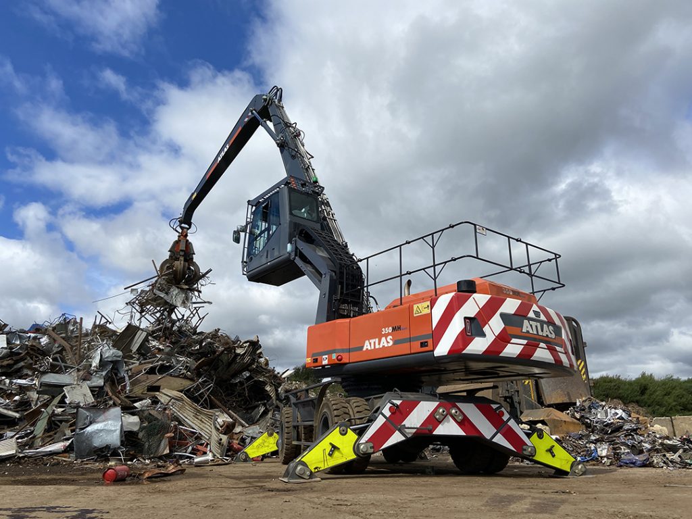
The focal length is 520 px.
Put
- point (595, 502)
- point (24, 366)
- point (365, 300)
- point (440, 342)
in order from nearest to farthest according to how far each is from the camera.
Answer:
point (595, 502), point (440, 342), point (365, 300), point (24, 366)

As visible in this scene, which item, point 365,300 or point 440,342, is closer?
point 440,342

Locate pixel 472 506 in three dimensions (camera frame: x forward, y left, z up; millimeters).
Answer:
(4277, -1036, -2020)

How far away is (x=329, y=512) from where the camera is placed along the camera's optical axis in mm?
3955

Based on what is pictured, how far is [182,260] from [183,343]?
2700mm

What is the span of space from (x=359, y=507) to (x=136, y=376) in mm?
9121

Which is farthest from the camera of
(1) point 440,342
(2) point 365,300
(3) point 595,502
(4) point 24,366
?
(4) point 24,366

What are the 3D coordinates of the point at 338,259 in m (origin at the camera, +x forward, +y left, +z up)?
(9.41, 0.14, 0.01)

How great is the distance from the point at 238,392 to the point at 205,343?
1.70m

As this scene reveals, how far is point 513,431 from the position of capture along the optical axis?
703 cm

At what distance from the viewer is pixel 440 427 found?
6543 millimetres

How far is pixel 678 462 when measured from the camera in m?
8.88

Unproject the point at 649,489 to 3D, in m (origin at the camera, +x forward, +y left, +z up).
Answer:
(5.61, -3.26, -2.47)

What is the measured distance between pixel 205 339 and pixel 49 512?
10.8 meters

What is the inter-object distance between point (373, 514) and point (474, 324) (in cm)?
309

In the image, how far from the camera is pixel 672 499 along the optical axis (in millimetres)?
4789

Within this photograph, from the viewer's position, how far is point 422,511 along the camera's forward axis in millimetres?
4004

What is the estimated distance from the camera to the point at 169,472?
684cm

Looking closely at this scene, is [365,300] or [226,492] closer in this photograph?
[226,492]

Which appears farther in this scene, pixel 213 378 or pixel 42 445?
pixel 213 378

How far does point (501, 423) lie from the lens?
6.97 m

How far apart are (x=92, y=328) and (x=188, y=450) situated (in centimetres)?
676

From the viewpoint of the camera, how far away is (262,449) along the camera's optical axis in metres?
9.91
